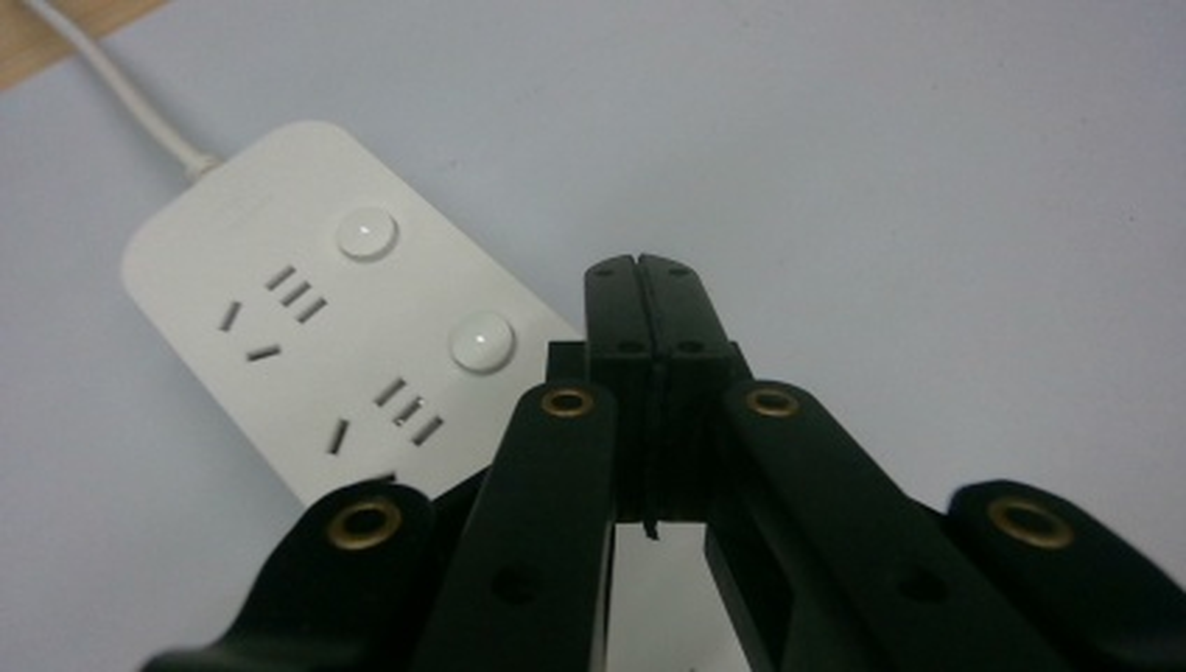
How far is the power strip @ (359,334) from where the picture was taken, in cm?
about 14.1 cm
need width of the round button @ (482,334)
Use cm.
about 1.4 cm
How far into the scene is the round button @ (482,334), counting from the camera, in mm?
about 139 mm
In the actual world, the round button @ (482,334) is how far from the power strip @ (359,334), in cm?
about 2.9 cm
